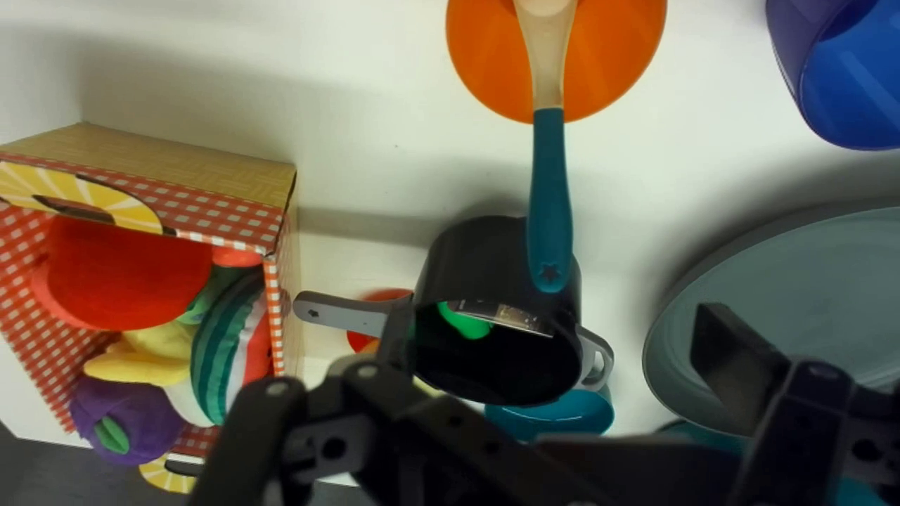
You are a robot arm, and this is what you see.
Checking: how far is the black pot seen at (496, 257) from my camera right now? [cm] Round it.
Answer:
approx. 31 cm
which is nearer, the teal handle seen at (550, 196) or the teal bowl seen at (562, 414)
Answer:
the teal handle
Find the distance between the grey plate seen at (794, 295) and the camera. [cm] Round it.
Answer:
approx. 37 cm
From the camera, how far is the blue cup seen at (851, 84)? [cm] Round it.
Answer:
approx. 23 cm
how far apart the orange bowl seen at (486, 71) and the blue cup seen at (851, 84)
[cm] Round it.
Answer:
approx. 17 cm
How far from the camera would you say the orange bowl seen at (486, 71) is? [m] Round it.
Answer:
approx. 0.22 m
